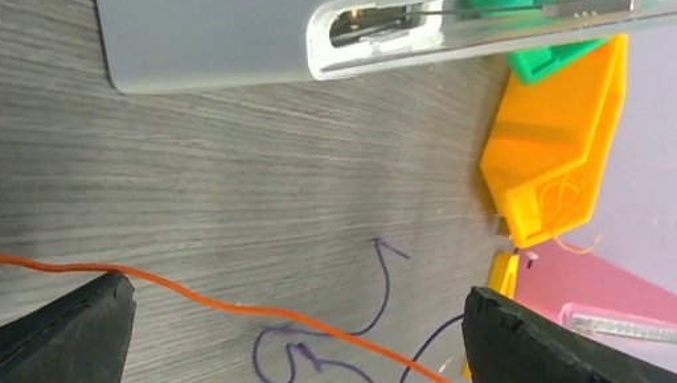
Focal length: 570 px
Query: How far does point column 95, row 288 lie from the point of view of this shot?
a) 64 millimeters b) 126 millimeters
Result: b
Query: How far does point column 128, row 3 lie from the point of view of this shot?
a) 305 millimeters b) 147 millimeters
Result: b
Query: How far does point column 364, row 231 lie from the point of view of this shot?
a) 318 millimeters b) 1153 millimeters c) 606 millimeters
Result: a
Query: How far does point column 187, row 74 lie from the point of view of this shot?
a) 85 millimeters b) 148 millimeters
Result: b
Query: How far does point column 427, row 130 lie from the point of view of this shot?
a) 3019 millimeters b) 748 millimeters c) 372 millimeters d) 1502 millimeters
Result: c
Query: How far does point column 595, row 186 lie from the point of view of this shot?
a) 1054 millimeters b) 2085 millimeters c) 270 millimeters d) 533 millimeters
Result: d
